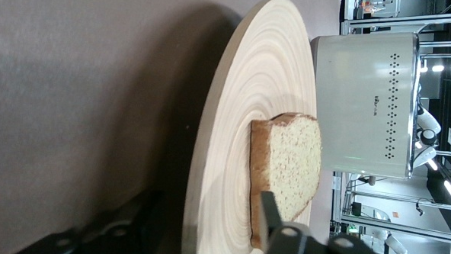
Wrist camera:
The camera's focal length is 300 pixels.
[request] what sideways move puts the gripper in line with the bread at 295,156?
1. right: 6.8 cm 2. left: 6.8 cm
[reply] 1
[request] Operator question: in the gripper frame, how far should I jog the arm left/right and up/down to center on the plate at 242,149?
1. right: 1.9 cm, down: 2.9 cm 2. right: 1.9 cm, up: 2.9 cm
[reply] 2
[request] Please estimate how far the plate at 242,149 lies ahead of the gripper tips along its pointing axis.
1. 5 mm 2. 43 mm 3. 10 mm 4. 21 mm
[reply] 2
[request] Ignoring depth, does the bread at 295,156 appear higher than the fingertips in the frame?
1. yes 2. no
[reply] 1
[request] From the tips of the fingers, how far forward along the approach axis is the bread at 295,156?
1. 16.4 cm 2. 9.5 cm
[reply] 2
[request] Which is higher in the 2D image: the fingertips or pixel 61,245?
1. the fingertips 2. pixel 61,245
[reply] 1
